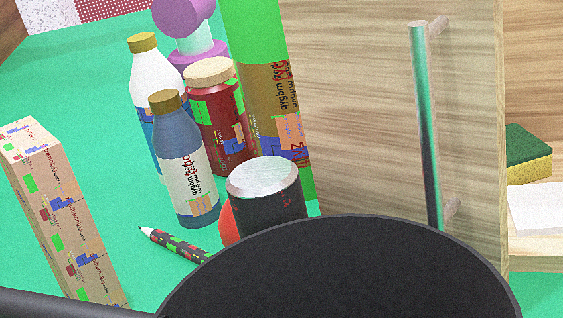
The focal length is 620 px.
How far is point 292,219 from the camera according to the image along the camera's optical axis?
1.417 ft

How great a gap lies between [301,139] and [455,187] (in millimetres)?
224

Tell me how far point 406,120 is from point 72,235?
10.59 inches

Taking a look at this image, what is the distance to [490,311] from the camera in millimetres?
348

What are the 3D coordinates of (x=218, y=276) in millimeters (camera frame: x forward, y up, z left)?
(398, -76, 41)

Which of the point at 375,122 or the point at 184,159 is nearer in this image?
the point at 375,122

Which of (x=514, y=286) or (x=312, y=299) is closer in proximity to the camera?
(x=312, y=299)

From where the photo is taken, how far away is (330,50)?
1.338 ft

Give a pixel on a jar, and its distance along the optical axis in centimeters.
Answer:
(219, 113), 66.7 centimeters

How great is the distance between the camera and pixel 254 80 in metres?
0.58

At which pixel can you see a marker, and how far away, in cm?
[176, 245], 59.2 cm

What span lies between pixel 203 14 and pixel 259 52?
1.501 ft

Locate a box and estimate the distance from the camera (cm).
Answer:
(58, 213), 46.7 cm

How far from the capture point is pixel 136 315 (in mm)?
357

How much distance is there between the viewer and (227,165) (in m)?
0.70

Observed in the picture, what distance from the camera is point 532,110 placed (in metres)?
0.60

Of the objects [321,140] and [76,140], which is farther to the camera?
[76,140]

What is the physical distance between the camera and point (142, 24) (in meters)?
1.39

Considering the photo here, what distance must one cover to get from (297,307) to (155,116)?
0.810 feet

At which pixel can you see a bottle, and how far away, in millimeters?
(183, 161), 596 millimeters

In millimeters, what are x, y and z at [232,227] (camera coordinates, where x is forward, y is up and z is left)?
(524, -58, 41)
